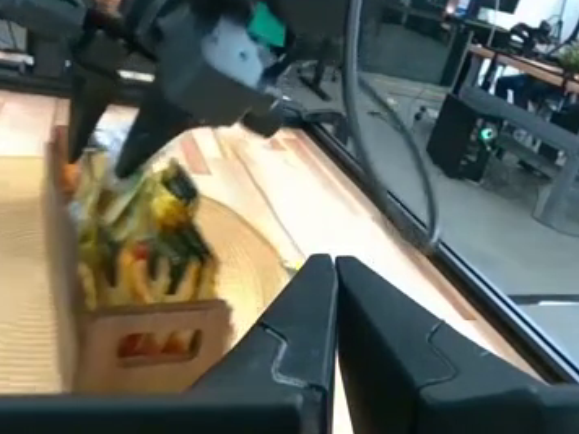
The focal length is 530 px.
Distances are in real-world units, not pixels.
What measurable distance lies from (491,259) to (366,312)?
2.705 m

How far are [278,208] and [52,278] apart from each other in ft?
0.792

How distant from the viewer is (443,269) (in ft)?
1.630

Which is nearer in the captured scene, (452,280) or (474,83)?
(452,280)

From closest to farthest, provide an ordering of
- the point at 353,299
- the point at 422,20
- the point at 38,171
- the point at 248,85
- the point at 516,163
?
the point at 353,299, the point at 248,85, the point at 38,171, the point at 516,163, the point at 422,20

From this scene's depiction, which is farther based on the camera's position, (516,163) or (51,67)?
(516,163)

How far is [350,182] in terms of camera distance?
2.149 ft

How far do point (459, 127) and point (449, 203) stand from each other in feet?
2.149

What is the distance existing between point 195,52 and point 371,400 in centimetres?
21.8

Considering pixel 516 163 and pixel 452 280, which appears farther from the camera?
pixel 516 163

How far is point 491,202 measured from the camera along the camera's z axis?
3.359 meters

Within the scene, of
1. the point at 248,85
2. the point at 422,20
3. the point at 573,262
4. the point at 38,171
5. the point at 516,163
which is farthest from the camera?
the point at 422,20

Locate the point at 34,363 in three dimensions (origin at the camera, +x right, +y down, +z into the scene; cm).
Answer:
(-13.8, 7.9, 29.1)

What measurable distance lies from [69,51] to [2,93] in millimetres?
437

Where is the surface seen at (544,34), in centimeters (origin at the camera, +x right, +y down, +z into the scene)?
(167.6, -120.0, 339.6)

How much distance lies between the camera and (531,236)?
3.009 m

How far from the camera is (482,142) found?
3.465 m

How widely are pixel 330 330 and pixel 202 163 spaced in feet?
1.753

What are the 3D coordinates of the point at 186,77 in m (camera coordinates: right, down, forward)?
(-0.052, -0.070, 0.263)

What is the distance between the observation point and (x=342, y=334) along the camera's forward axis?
9.2cm

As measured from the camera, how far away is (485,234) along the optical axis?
9.324 ft

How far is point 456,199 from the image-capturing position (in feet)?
10.567

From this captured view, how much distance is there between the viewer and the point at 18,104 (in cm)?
62.0
